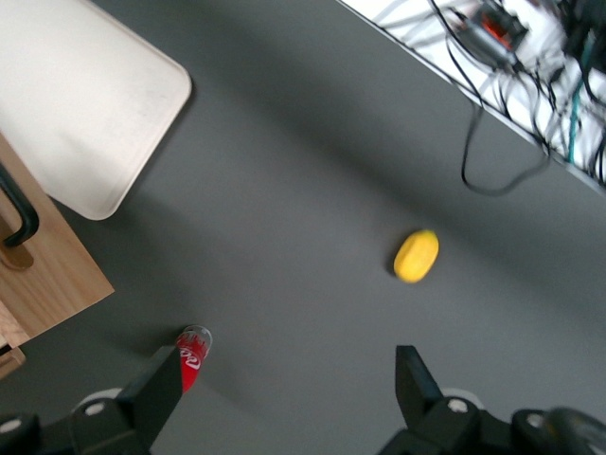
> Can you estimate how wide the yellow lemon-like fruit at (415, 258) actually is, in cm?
Close to 5.3 cm.
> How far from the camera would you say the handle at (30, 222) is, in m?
I'd say 0.298 m.
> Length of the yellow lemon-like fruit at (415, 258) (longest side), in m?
I'd put the yellow lemon-like fruit at (415, 258) at 0.089 m.
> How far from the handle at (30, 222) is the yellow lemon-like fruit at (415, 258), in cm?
~47.4 cm
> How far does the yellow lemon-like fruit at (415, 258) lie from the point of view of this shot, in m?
0.558 m.
